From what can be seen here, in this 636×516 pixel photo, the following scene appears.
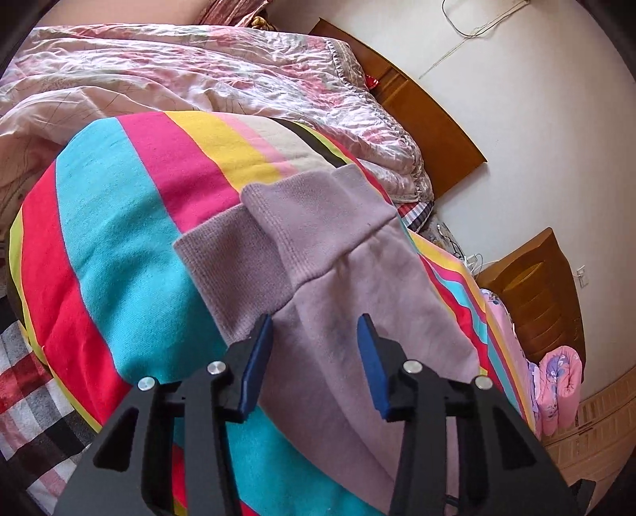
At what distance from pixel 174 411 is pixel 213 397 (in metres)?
0.017

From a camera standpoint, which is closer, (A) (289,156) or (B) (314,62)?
(A) (289,156)

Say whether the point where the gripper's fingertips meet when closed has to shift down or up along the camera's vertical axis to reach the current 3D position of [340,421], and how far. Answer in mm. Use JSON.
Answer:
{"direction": "down", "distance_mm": 51}

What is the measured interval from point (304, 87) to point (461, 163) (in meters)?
0.995

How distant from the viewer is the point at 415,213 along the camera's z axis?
3.422 ft

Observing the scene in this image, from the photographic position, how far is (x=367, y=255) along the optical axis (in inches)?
6.13

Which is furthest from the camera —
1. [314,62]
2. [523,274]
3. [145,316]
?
[523,274]

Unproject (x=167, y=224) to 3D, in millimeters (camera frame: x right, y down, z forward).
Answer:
(-81, -20, 114)

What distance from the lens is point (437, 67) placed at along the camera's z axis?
102.7 centimetres

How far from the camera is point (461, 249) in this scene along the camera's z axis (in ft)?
4.615

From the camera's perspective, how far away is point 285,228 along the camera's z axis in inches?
5.05

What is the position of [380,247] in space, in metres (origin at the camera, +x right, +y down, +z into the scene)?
(0.045, -0.010, 0.173)

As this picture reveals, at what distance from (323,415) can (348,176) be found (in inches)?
6.81

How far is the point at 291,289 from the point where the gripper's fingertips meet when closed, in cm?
2.5

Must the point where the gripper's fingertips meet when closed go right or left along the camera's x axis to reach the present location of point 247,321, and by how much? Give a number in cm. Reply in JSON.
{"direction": "left", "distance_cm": 3.3}

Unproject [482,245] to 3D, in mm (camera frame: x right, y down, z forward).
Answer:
(1117, -112, 1384)

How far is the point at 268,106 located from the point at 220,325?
45.6cm

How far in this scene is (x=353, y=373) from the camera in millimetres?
114

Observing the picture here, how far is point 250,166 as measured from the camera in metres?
0.161

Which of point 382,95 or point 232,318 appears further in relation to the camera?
point 382,95

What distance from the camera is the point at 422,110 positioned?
1.183m

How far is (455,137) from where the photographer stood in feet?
3.800

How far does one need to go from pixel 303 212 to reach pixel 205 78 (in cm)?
44.0

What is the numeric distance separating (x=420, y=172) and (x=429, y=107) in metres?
0.448

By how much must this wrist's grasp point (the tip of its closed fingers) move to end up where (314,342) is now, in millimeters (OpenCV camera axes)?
(-1, 5, -14)

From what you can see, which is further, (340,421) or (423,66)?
(423,66)

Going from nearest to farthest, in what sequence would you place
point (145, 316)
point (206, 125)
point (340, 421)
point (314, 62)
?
1. point (145, 316)
2. point (340, 421)
3. point (206, 125)
4. point (314, 62)
